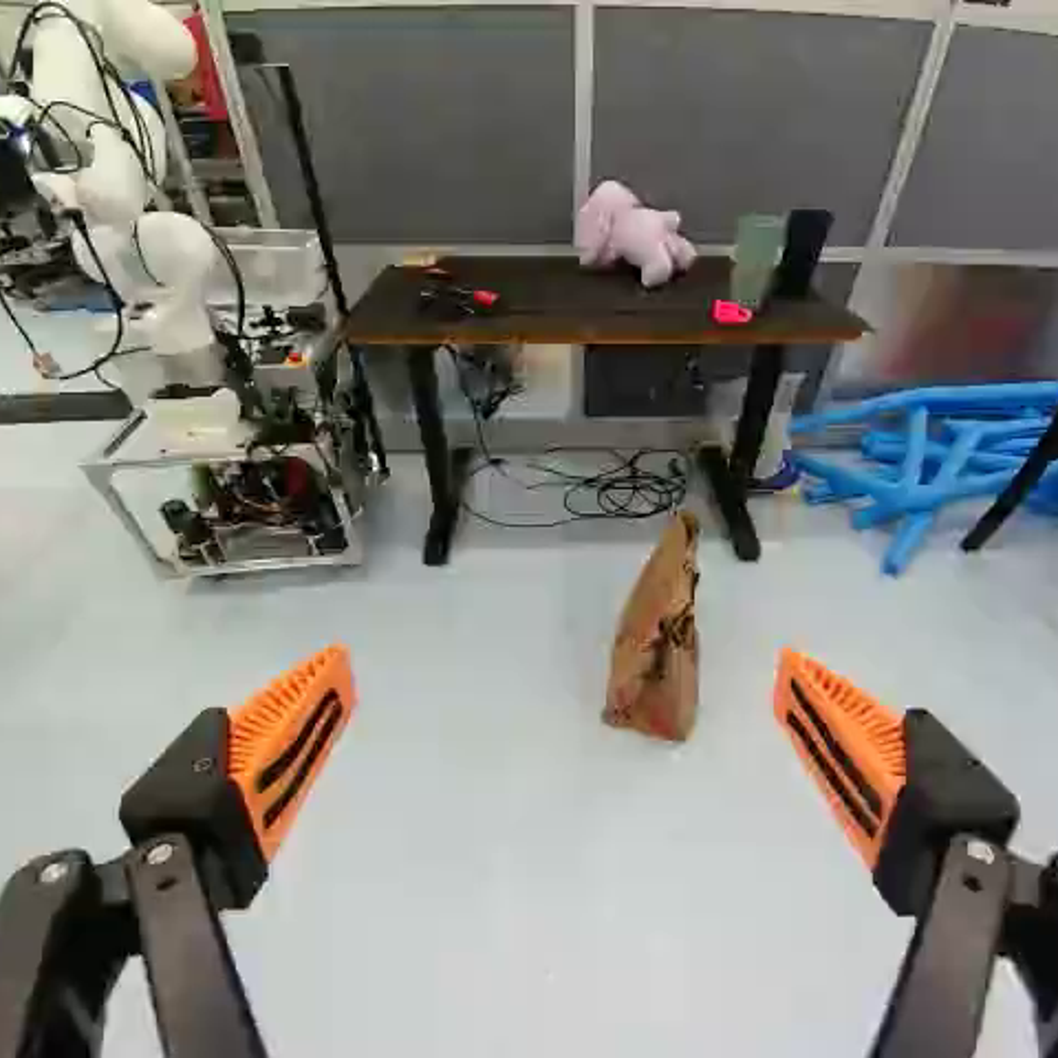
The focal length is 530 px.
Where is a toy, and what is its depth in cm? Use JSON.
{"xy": [627, 232], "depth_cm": 129.0}
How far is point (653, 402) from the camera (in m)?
1.87
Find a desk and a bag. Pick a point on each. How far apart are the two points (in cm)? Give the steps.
Desk: pixel (547, 331), depth ≈ 106.4 cm
Bag: pixel (655, 644), depth ≈ 97.4 cm
Offset across the image ≈ 65.0 cm
Depth offset = 106.4 - 97.4 = 9.0 cm
Distance = sqrt(offset across the image^2 + depth offset^2) = sqrt(65.0^2 + 9.0^2) = 65.6 cm
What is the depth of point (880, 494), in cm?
153.4
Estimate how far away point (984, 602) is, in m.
1.39
